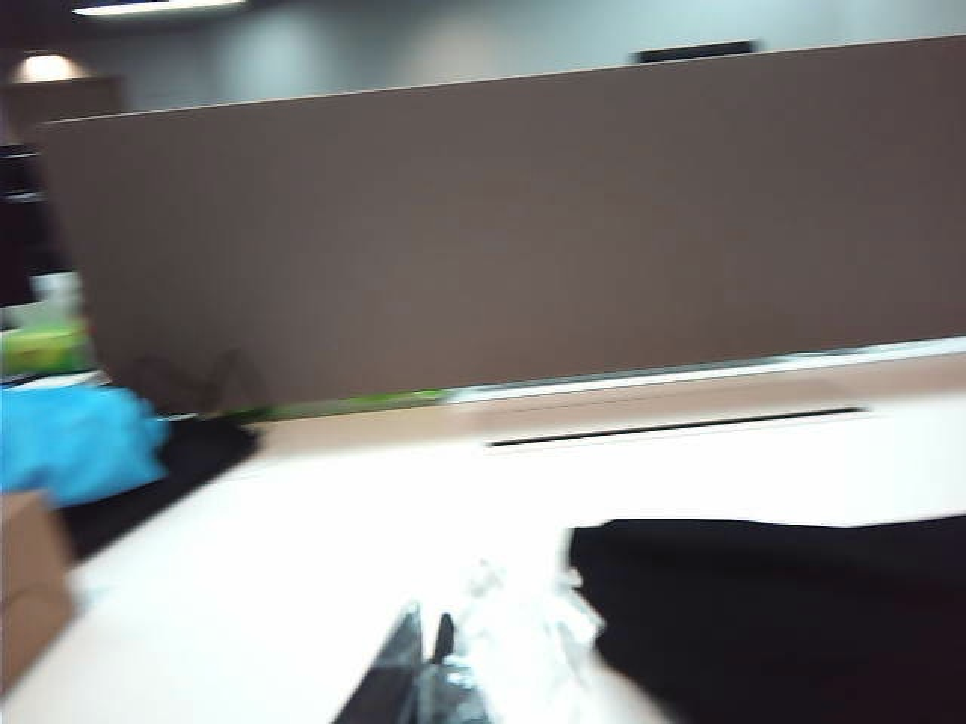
Query: Measure the gap from the fingertips to the cardboard box at x=32, y=582. Use centimeters.
Result: 44.4 cm.
